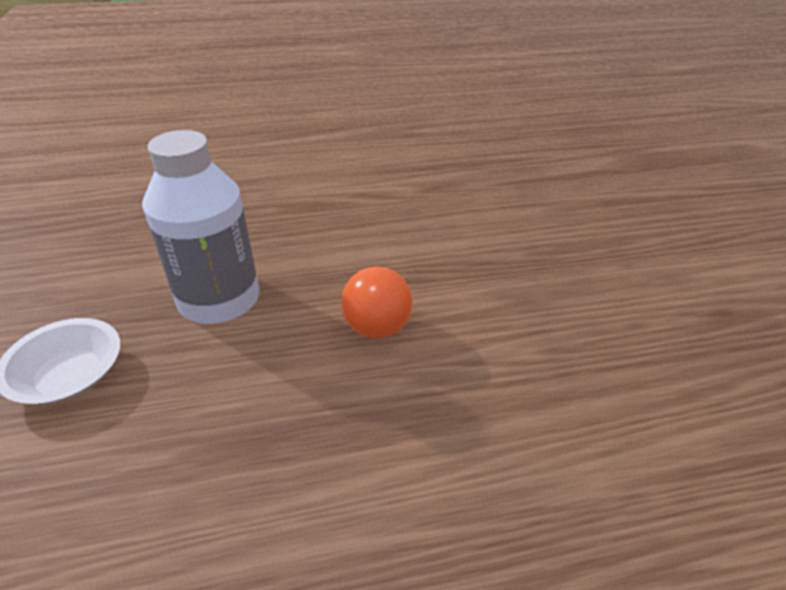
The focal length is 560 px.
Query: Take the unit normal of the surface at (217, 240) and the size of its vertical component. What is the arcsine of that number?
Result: 0°.
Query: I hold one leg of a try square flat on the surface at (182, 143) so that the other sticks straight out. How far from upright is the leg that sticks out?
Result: 0°.
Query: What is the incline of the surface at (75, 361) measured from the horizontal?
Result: 0°.
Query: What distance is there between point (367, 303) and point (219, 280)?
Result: 9.2cm.
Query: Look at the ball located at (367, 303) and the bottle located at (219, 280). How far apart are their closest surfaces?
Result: 6.3cm.
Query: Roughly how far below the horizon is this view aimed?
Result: 41°.
